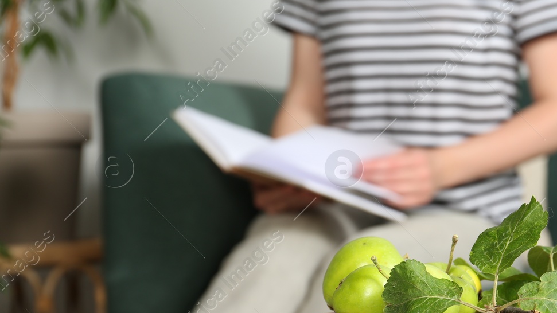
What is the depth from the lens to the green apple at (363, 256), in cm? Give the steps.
Opposite edges: (322, 293), (395, 247)
Real size across the view ≈ 6.4 cm
Apparent size = √((395 - 322)² + (293 - 247)²) = 86 px
Focal length ≈ 2260 px
Distance = focal length · real size / apparent size = 2260 · 6.4 / 86 = 168.2 cm
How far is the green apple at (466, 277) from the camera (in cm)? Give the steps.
Opposite edges: (450, 267), (481, 287)
Real size across the view ≈ 2.8 cm
Apparent size = √((481 - 450)² + (287 - 267)²) = 37 px
Distance = focal length · real size / apparent size = 2260 · 2.8 / 37 = 171.0 cm
